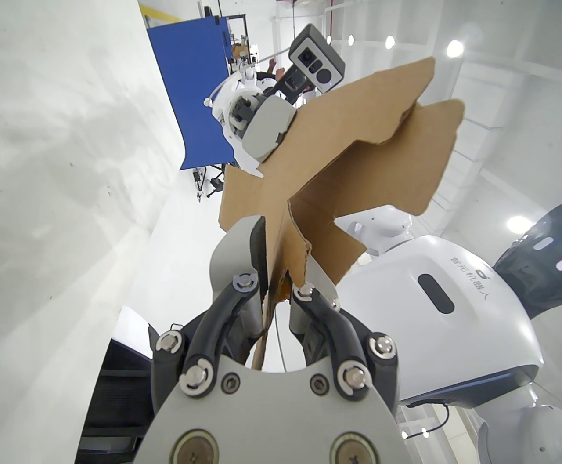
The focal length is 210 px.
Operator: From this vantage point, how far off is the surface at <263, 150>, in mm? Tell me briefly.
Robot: 192 millimeters.
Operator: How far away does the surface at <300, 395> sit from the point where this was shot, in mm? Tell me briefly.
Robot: Somewhere near 56 millimeters.
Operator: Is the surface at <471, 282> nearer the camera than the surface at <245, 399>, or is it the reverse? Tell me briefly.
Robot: The surface at <245, 399> is closer to the camera.
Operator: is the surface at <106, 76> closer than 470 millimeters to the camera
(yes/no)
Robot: yes
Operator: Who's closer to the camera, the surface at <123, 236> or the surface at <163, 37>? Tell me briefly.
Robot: The surface at <123, 236> is closer to the camera.
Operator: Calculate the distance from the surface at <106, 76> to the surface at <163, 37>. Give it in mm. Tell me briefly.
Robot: Around 770 millimeters.
